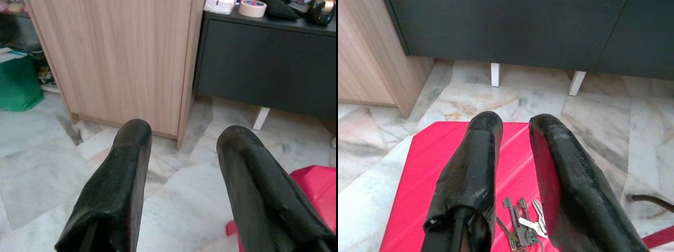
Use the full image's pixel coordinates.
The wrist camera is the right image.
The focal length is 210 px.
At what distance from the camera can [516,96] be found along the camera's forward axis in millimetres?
1106

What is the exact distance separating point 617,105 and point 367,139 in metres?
1.198

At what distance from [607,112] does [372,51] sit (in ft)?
3.400

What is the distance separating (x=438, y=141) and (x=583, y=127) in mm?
781

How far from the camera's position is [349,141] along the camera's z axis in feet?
2.962

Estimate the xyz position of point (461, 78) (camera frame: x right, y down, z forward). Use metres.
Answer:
(-0.243, -0.251, 1.178)

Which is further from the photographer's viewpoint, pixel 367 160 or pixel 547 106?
pixel 547 106

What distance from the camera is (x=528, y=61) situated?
88.0 centimetres

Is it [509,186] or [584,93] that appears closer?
[509,186]

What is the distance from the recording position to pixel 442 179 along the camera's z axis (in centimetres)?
6.5

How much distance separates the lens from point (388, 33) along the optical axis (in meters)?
0.787

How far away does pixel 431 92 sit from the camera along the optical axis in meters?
1.102

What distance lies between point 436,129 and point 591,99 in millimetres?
936

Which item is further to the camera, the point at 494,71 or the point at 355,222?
the point at 494,71

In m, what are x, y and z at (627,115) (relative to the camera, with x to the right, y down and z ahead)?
(0.611, -0.046, 1.057)

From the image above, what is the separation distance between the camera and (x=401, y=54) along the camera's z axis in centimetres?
88.1

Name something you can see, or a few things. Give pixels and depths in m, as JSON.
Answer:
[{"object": "keys", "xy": [522, 228], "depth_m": 0.298}]

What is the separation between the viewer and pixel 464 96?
1.096m
